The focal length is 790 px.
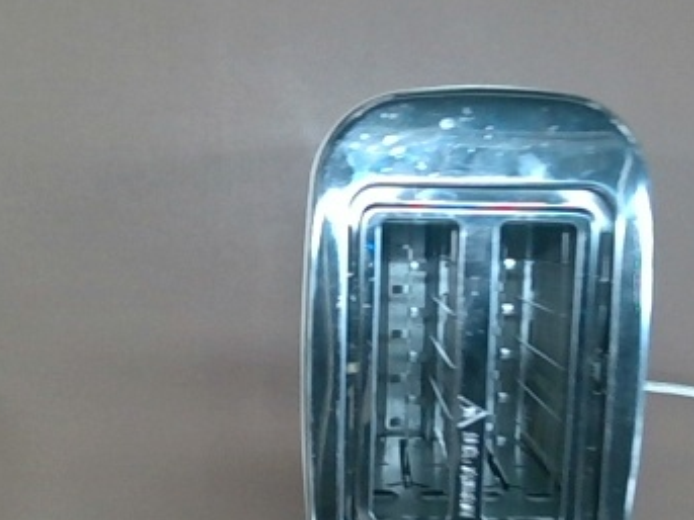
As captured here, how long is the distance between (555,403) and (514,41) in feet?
0.836

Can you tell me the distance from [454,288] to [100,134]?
29.2 centimetres

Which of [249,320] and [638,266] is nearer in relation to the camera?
[638,266]

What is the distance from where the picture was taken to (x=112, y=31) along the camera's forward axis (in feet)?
1.737

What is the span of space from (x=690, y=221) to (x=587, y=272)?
21.3 cm

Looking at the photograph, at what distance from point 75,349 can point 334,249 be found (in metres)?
0.270

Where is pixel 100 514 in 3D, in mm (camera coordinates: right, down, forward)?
(-175, 181, 539)

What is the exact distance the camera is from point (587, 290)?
351 millimetres

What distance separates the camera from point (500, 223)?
13.55 inches

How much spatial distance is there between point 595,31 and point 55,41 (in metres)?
0.353

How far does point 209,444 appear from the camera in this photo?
0.535m

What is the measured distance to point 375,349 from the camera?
1.174ft

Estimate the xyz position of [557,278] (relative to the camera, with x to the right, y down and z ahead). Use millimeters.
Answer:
(102, 9, 379)

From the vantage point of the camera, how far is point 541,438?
1.312ft

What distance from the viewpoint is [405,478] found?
0.395 m

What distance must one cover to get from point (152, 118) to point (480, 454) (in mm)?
319

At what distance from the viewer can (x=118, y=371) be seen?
0.536m

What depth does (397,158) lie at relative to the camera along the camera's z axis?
345 millimetres

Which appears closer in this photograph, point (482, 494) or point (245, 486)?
point (482, 494)

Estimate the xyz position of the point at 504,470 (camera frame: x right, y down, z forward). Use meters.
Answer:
(0.086, 0.115, 0.419)
